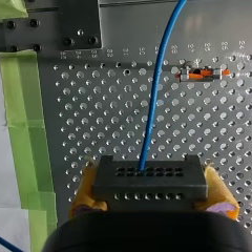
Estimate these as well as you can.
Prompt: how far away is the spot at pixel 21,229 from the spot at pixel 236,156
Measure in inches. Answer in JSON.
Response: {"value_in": 12.7}

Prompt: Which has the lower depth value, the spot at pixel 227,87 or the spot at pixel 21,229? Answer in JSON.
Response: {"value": "spot at pixel 227,87"}

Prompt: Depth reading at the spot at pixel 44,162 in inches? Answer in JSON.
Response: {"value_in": 17.3}

